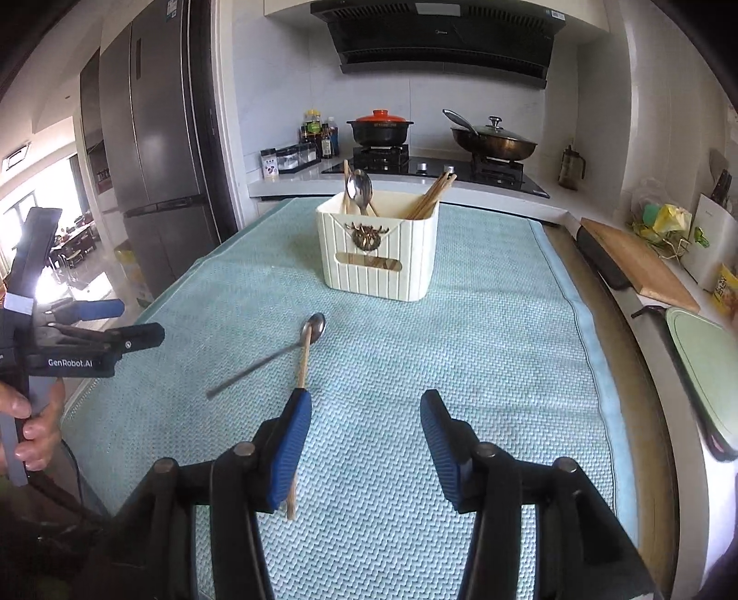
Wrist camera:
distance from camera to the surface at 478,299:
40.1 cm
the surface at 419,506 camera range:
19.8 cm
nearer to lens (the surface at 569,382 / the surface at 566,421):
the surface at 566,421
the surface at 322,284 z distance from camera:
45.3 cm
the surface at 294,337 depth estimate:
36.1 cm
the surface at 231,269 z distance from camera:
49.8 cm
